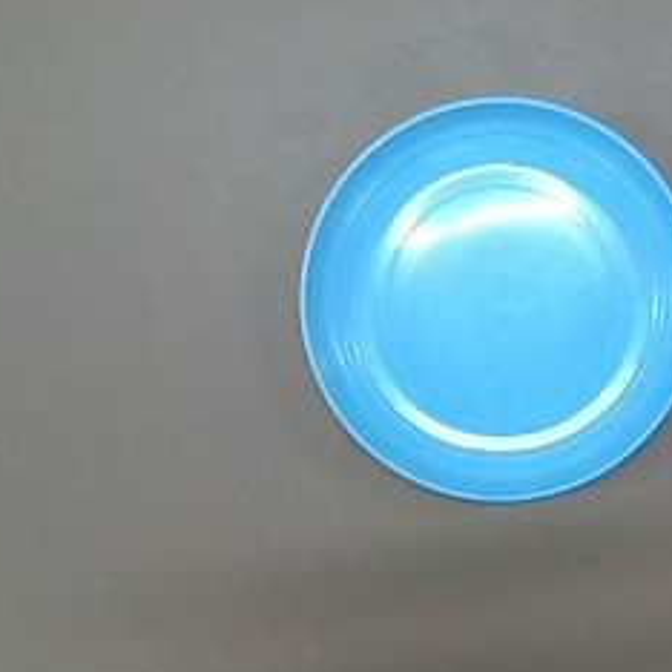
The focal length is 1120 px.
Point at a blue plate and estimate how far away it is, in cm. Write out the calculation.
Pixel: (504, 291)
Edge pixels: (502, 99), (502, 501)
Size in pixels = 501 - 99 = 402 px
True size ≈ 19.8 cm
Distance = focal length * true size / size in pixels = 1120 * 19.8 / 402 = 55.2 cm
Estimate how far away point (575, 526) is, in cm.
58.6
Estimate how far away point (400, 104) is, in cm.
55.8
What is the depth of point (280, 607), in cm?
59.4
